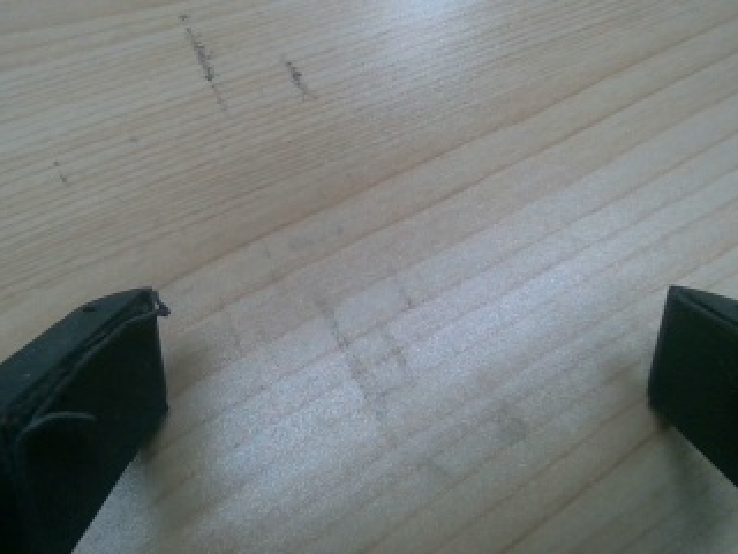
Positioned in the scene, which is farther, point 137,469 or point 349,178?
point 349,178

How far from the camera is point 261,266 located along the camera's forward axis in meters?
0.109

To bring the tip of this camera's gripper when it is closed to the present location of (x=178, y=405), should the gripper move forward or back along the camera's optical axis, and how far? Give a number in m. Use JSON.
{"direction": "back", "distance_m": 0.018}

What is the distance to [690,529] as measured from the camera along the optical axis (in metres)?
0.089

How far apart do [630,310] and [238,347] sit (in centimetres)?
8.2

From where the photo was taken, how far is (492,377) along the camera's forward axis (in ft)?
0.327

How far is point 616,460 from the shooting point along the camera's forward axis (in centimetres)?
9.4

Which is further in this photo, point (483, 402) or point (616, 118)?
point (616, 118)

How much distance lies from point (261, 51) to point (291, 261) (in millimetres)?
67

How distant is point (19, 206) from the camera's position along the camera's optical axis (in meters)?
0.113

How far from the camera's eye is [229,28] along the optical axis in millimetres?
141

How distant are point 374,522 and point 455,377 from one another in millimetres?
31

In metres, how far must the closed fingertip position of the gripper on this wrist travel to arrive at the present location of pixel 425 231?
0.018

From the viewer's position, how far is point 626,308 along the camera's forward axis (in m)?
0.107

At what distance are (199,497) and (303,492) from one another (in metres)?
0.019

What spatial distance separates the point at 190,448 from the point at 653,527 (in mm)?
84

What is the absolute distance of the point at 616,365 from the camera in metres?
0.102

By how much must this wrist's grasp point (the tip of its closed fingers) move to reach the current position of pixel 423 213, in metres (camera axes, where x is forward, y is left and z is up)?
(0.003, -0.006, 0.021)

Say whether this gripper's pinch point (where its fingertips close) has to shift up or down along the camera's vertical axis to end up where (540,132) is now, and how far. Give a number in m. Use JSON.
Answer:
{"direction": "up", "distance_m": 0.043}

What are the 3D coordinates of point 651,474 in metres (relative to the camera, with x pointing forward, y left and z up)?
(0.093, -0.052, -0.036)

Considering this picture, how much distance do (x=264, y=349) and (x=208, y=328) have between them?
13 millimetres

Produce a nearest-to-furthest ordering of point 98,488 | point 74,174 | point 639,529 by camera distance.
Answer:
1. point 98,488
2. point 639,529
3. point 74,174

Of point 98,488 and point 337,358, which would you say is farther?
point 337,358

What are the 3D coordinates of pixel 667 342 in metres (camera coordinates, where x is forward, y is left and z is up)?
(0.084, -0.049, -0.011)

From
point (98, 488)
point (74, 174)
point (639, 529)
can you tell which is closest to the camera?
point (98, 488)

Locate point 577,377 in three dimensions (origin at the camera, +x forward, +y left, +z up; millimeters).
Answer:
(100, -41, -20)

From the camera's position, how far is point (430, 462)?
9.2 centimetres
